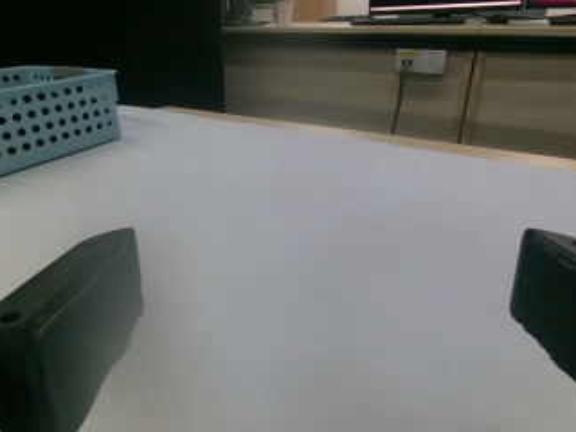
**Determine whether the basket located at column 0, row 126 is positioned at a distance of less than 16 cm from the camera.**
nope

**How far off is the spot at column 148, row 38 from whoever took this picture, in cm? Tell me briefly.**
115 cm.

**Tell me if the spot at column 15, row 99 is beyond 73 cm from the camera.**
nope

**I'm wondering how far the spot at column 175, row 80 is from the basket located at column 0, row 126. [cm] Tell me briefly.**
Around 95 cm.

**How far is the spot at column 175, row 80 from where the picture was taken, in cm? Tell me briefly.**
127 cm or so.

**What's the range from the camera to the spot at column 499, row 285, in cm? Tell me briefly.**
23 cm, roughly.

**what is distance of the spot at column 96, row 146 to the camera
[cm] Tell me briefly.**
Approximately 48 cm.

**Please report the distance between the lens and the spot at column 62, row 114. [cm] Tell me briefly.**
Close to 43 cm.

